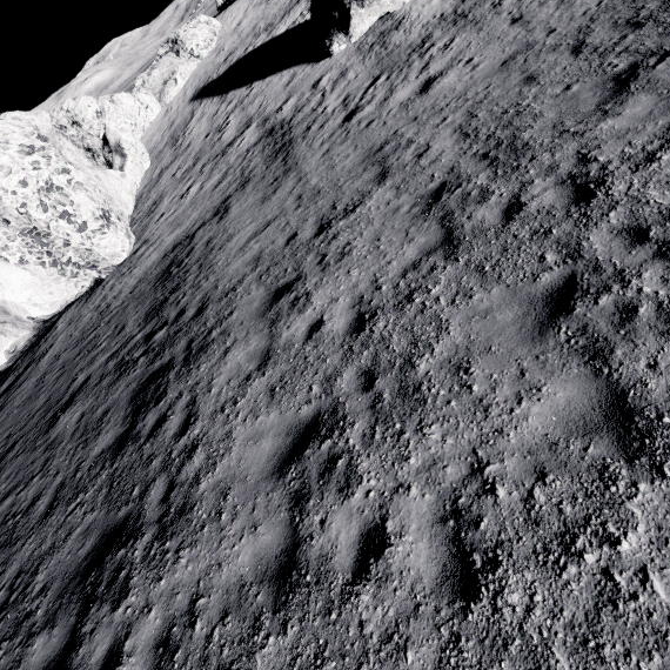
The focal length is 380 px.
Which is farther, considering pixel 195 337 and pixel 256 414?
pixel 195 337

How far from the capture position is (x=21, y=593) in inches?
275

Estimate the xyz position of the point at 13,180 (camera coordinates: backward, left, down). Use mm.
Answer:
(-15050, 12963, -6220)

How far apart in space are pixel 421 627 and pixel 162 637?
3560mm

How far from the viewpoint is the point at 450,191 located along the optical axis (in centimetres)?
803

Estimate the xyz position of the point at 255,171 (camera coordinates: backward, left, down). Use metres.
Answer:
(-16.08, 3.39, -6.97)

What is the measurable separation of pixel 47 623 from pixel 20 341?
17.0 meters

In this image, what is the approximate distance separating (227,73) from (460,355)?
103 feet

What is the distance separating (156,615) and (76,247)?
56.5 ft

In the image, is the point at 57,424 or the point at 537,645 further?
the point at 57,424

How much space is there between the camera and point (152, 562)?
227 inches

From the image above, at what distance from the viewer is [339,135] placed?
542 inches

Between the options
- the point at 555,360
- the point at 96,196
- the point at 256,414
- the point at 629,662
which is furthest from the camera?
the point at 96,196

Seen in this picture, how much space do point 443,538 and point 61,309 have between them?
20.6 meters

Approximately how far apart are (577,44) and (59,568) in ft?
52.4

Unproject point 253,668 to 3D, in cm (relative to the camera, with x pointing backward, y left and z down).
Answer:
(-407, 90, 367)

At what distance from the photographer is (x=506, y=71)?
10.3 metres

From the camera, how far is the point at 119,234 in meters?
18.3

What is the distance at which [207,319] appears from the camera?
10.1 metres

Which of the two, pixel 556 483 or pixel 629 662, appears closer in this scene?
pixel 629 662

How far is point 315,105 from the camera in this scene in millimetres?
17142

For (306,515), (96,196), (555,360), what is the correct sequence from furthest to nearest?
(96,196), (306,515), (555,360)

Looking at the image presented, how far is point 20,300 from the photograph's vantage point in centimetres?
1633
